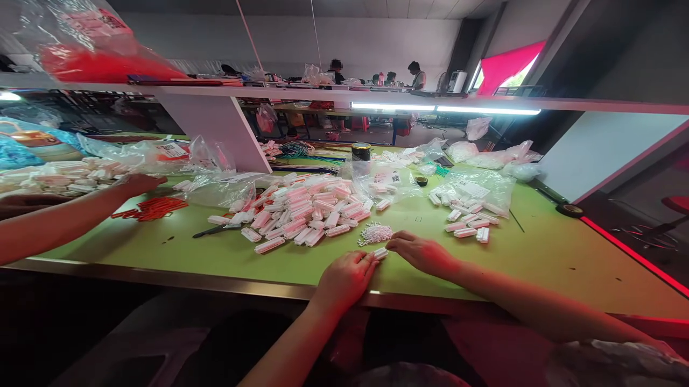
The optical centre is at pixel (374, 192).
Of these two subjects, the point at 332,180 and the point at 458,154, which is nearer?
the point at 332,180

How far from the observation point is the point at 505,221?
19.17 inches

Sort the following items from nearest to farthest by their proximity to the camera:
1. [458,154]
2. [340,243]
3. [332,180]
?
[340,243] < [332,180] < [458,154]

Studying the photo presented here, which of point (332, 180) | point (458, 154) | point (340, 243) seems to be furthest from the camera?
point (458, 154)

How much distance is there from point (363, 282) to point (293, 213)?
25.5 cm

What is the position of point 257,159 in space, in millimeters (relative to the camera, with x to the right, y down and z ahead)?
(-421, -158, 629)

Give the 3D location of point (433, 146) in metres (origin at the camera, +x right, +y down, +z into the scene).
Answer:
(0.240, -0.248, 0.718)

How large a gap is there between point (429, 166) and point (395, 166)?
14.1 centimetres

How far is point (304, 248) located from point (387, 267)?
189 mm

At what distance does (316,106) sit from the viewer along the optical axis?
222.5cm

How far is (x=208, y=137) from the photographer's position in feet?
1.856

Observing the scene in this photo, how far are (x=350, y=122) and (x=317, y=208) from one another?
3688 mm

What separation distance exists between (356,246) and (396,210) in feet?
0.613

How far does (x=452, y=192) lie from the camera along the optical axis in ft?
1.792

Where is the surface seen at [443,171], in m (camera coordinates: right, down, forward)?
(0.286, -0.118, 0.735)

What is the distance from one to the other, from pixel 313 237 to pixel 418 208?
1.017 ft

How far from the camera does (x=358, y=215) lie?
1.504 feet

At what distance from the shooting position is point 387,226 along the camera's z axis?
0.449 metres

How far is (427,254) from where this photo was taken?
295mm

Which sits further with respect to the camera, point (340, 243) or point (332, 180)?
point (332, 180)

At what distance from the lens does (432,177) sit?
698mm

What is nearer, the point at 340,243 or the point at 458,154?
the point at 340,243

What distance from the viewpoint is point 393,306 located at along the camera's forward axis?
12.78 inches
